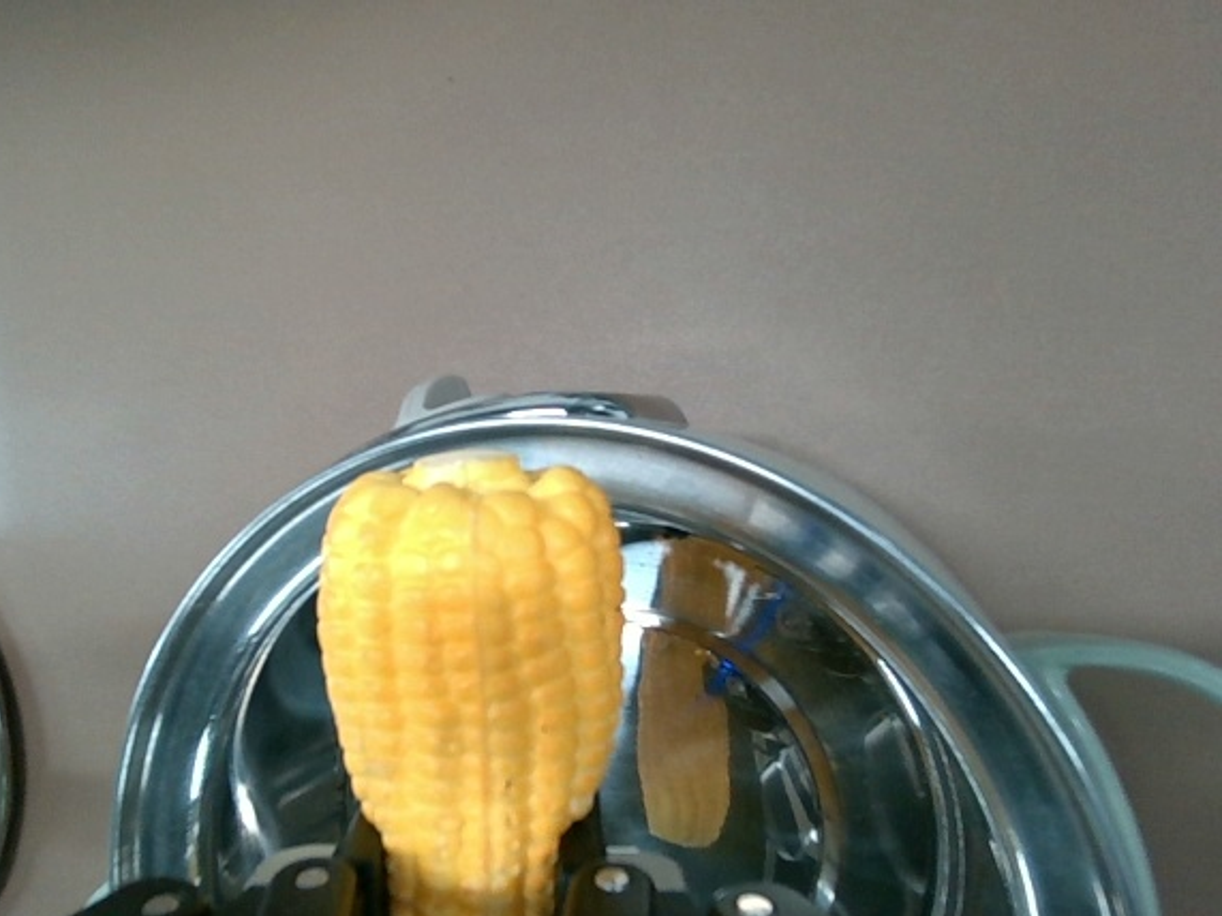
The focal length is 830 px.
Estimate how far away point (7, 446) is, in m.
0.415
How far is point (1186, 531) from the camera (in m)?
0.250
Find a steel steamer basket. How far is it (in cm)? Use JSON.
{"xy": [925, 782], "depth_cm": 21.6}
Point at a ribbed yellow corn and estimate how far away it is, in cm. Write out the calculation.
Pixel: (474, 568)
Endpoints: (341, 740), (613, 740)
Span in the image = 613 - 341 = 272 px
Real span ≈ 4.1 cm
Distance = focal length * real span / span in the image = 830 * 4.1 / 272 = 12.5 cm
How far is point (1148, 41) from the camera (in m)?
0.252
